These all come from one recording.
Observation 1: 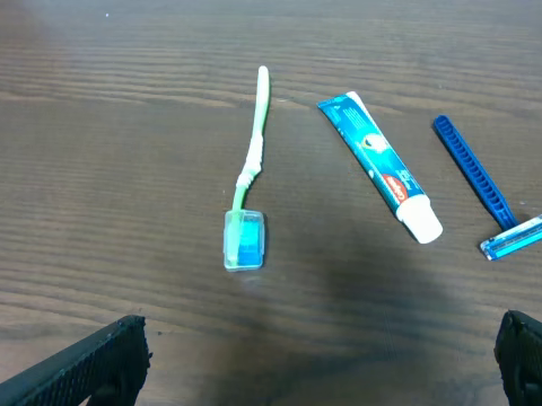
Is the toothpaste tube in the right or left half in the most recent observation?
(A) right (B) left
A
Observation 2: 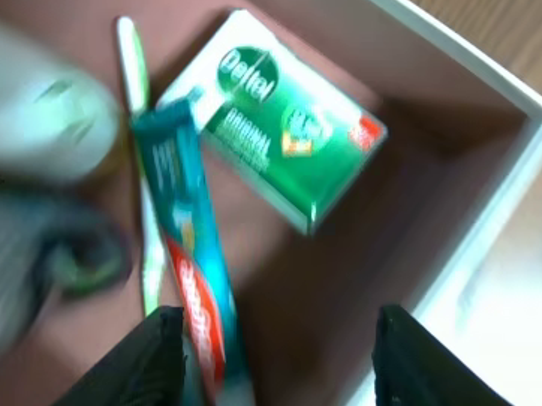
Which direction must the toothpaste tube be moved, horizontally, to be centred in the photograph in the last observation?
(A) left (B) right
B
